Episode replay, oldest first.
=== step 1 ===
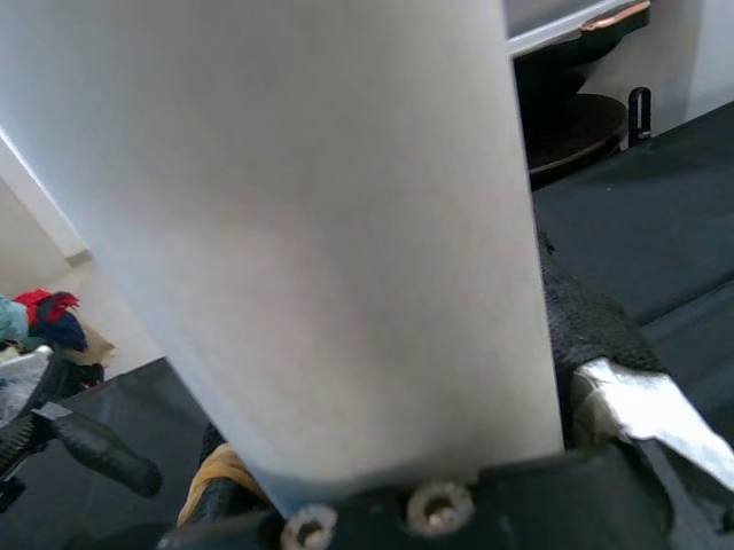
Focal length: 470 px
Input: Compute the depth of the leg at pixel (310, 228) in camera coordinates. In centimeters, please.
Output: 4.9 cm
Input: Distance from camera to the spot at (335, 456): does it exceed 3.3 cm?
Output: yes
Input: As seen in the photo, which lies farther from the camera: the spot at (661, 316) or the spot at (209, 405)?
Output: the spot at (661, 316)
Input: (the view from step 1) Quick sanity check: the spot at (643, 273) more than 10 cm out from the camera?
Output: yes
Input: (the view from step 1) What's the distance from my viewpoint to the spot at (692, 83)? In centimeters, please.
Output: 47.1 cm
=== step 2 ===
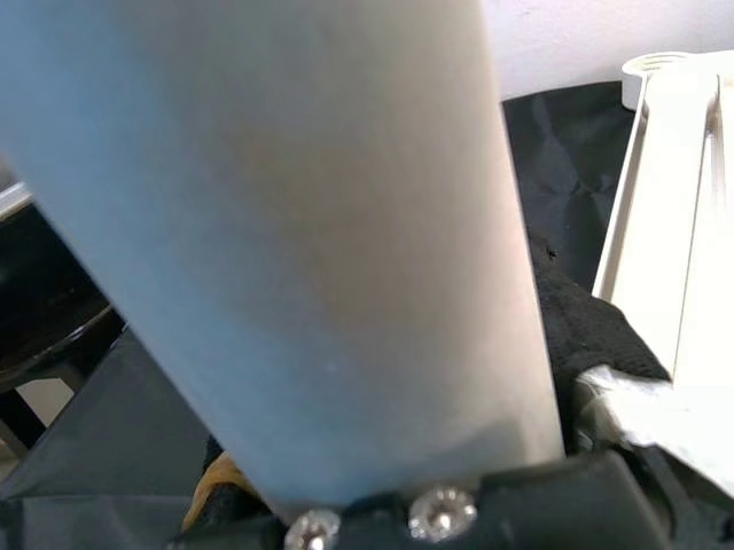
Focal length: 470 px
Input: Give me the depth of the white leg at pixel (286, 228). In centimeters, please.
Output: 4.8 cm
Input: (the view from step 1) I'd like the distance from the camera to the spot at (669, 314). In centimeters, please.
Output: 26.1 cm
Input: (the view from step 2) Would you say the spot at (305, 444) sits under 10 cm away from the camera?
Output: yes
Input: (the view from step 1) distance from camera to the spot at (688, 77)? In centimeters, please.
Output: 47.3 cm
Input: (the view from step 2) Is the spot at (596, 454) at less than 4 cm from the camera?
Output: no
